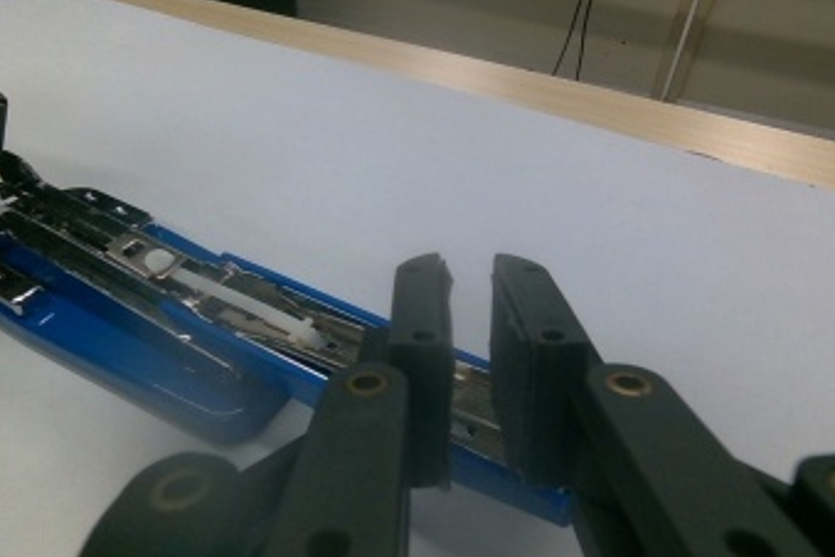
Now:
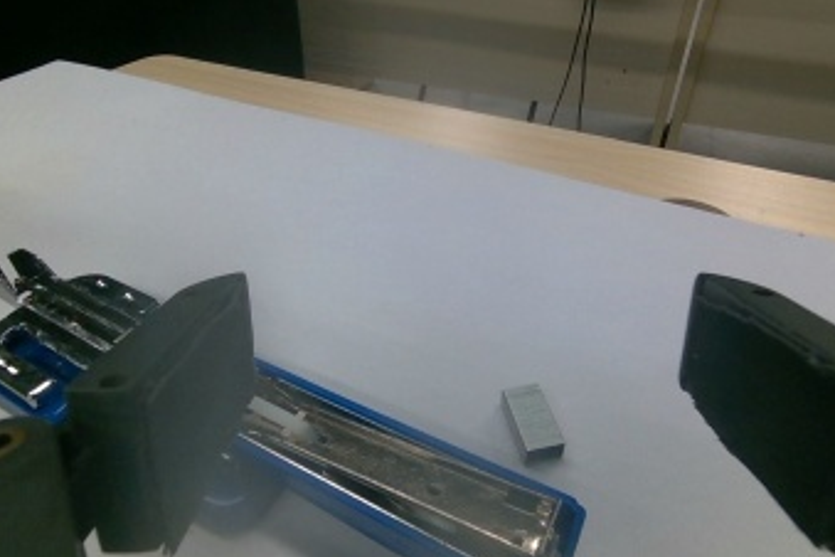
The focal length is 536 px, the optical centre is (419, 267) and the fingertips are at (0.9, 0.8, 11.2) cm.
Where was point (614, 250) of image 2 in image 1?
[620, 189]
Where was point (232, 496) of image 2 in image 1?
[231, 408]
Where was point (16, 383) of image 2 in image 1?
out of view
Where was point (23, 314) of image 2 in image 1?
[7, 219]
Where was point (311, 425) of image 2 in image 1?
[318, 331]
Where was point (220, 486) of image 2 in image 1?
[217, 398]
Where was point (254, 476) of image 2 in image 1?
[255, 388]
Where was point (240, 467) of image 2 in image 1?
[241, 376]
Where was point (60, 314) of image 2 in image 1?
[48, 220]
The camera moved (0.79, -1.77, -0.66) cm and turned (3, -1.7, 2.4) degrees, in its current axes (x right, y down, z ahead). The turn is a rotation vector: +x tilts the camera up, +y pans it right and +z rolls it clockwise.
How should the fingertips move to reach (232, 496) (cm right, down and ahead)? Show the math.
In image 1: (231, 408)
Lens distortion: small
With the camera's turn undone = (231, 408) rotated by (-3, 1.7, -2.4) degrees = (253, 444)
Shift in y = 444 − 496 = -52 px
Pixels from centre = 444 − 267 = 177 px
Depth = (focal length × move down − pixels from centre × move ahead) / shift = (536 × (-1.77) − 177 × (-0.66)) / (-52) = (-948.72 − (-116.82)) / (-52) = -831.9 / (-52) = 16.0 cm
Right of the camera = (x − centre x) × depth / focal length = (232 − 419) × 16.0 / 536 = -5.6 cm
Down from the camera = (y − centre y) × depth / focal length = (496 − 267) × 16.0 / 536 = 6.8 cm
From the fingertips = (right, down, depth) − fingertips = (-5.6, 6.8, 16.0) − (0.9, 0.8, 11.2) = (-6.5, 6.0, 4.8) cm
If I closed now, would that point be between the fingertips? no
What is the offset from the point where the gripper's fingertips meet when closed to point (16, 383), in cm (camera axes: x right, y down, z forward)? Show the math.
In image 1: out of view, so can't triangulate
Depth by eye ≈ 17.9 cm
Right of the camera = (x − centre x) × depth / focal length = (16 − 419) × 17.9 / 536 = -13.5 cm
Down from the camera = (y − centre y) × depth / focal length = (383 − 267) × 17.9 / 536 = 3.9 cm
From the fingertips = (right, down, depth) − fingertips = (-13.5, 3.9, 17.9) − (0.9, 0.8, 11.2) = (-14.4, 3.1, 6.7) cm
If I closed now, would that point be between the fingertips? no
